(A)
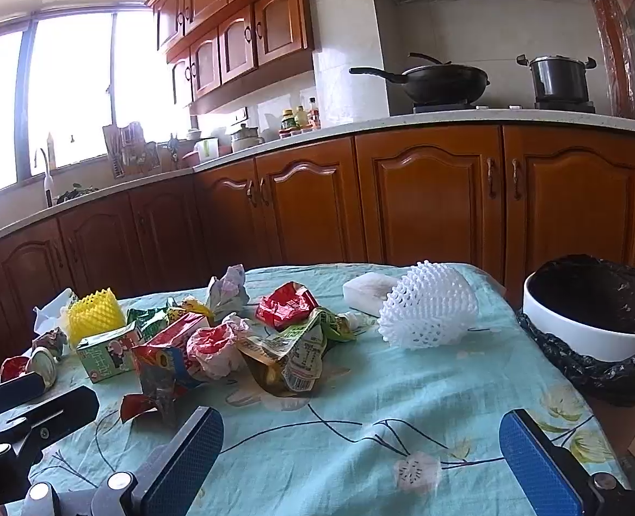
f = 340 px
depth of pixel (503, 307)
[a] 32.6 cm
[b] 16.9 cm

[a]

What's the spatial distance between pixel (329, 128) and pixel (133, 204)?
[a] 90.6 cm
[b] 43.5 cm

[a]

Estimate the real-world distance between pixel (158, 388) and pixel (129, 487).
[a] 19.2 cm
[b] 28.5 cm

[a]

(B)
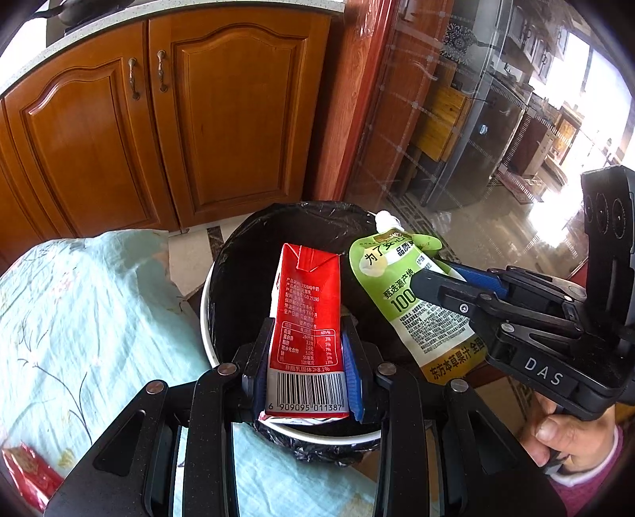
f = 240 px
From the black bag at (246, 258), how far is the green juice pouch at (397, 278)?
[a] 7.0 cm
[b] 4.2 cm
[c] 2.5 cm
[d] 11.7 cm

[d]

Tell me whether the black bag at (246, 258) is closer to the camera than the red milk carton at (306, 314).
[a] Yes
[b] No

[b]

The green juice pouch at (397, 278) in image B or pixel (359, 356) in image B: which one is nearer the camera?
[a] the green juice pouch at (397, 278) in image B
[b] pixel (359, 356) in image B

[b]

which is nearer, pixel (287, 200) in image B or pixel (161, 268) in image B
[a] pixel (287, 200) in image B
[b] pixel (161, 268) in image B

[b]

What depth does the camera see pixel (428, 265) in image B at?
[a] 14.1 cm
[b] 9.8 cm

[a]

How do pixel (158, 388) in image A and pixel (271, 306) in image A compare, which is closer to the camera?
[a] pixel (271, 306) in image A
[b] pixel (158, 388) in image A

[b]

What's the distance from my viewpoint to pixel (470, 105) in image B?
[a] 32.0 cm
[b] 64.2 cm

[b]

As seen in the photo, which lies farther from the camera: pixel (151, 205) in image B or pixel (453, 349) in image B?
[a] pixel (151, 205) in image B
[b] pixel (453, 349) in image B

[a]

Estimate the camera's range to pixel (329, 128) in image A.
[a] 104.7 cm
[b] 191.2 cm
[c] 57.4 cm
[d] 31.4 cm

[a]

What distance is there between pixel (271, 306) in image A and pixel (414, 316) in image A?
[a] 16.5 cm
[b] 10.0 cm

[a]

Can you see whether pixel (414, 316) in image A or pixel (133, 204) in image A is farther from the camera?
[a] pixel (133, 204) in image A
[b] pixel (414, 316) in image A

[a]

